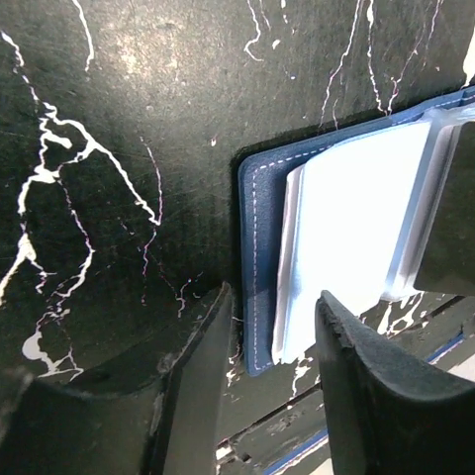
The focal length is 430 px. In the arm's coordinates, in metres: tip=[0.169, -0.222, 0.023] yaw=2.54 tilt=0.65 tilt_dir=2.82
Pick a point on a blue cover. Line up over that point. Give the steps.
Blue cover: at (264, 168)
Spot straight below the gripper: (263, 286)
Gap right in the picture ≈ 0.002 m
Gap up in the picture ≈ 0.046 m
Picture right, in the arm's axes = (cos(yaw), sin(yaw)) = (cos(2.54), sin(2.54)) = (-0.824, 0.566)
Picture up, in the arm's axes = (-sin(yaw), cos(yaw)) = (-0.566, -0.824)
Move = gap right · picture right + gap up · picture up = 0.002 · (-0.824, 0.566) + 0.046 · (-0.566, -0.824) = (-0.028, -0.037) m
New position = tip + move = (0.169, -0.222) + (-0.028, -0.037) = (0.141, -0.259) m
Distance to move = √((-0.028)² + (-0.037)²) = 0.046 m
Lined up already (within 0.02 m)? 0.046 ≥ 0.02, so no
